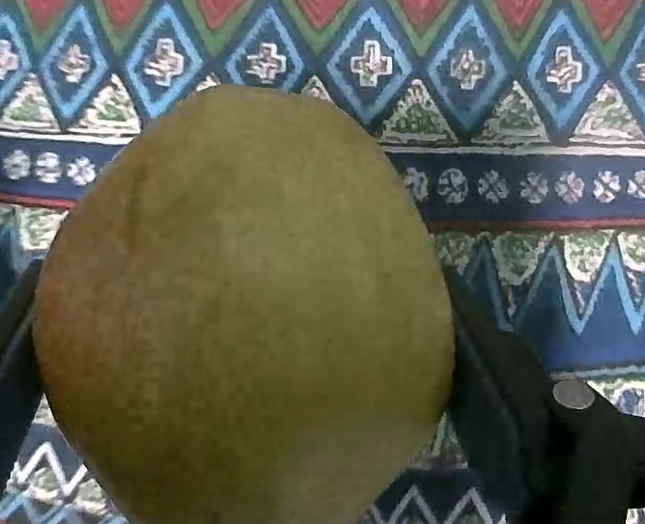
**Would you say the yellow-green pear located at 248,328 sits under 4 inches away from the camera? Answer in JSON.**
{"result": true}

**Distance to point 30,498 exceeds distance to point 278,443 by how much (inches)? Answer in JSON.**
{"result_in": 4.2}

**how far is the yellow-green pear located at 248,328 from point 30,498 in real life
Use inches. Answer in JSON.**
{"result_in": 6.5}

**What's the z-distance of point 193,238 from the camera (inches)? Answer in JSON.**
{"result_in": 3.0}

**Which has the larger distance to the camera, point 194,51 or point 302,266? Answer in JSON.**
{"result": "point 194,51"}

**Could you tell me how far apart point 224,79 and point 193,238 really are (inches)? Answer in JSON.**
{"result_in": 5.4}

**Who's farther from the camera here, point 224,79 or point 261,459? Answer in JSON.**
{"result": "point 224,79"}

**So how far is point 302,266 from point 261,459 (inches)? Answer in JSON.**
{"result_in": 1.1}

